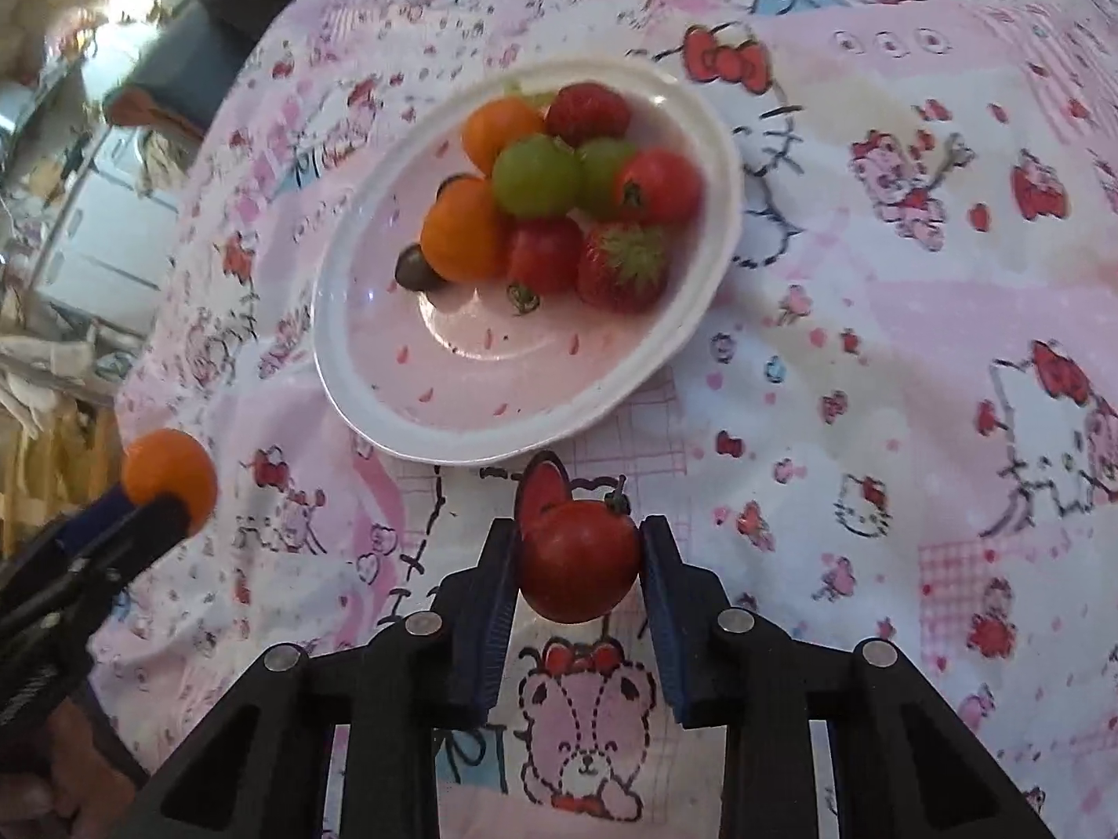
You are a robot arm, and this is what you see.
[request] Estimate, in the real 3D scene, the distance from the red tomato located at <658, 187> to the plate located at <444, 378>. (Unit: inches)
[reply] Best guess: 4.5 inches.
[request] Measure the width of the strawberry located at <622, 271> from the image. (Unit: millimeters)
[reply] roughly 28 millimeters
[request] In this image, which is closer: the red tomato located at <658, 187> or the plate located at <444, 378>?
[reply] I'd say the red tomato.
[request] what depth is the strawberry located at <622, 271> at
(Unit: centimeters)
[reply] Maybe 14.6 centimeters.
